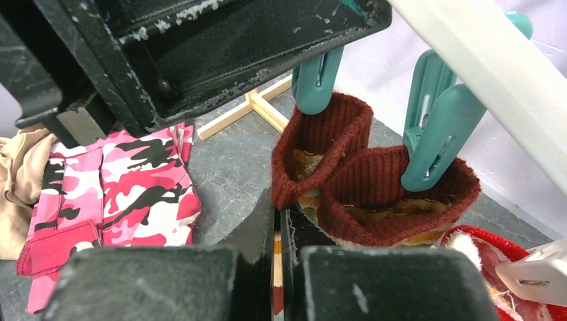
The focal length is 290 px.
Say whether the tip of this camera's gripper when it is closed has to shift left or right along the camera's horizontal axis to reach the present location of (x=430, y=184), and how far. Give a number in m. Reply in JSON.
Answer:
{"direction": "right", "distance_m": 0.065}

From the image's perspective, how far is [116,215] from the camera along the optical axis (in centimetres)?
47.2

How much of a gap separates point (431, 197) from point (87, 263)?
135 millimetres

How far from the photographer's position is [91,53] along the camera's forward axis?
0.06 m

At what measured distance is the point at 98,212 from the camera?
1.543 ft

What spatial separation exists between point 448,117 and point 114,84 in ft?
0.30

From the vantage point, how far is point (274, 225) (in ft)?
0.33

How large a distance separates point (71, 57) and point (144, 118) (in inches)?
0.84

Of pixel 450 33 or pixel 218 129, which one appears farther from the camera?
pixel 218 129

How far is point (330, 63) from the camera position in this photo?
4.10 inches

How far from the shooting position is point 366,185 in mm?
140

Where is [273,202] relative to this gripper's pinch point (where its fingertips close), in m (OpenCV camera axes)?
(-0.002, 0.000, -0.035)

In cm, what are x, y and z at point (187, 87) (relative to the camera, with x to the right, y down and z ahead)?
(-2.8, -2.2, 8.4)

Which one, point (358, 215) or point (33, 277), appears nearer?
point (358, 215)

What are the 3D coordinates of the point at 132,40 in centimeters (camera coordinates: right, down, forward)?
(-3.5, -2.8, 6.7)

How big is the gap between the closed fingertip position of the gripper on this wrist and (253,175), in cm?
39.4

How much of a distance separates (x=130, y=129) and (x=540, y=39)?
0.47 meters

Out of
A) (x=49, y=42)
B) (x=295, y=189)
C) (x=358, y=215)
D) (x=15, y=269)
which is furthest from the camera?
(x=15, y=269)

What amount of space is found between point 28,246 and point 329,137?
0.53 m

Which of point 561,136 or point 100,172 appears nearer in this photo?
point 561,136

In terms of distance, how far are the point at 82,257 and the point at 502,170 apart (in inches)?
23.50

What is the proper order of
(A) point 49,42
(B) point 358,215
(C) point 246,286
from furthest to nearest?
(B) point 358,215
(A) point 49,42
(C) point 246,286

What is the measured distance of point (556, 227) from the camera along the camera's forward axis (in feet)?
1.48

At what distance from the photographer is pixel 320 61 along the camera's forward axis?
10.3cm

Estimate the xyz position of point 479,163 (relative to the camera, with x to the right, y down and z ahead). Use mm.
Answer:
(349, 4, 507)

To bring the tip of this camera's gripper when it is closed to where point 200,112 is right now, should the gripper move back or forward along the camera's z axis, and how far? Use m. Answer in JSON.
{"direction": "back", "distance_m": 0.067}

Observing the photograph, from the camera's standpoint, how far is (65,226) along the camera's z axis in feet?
1.50
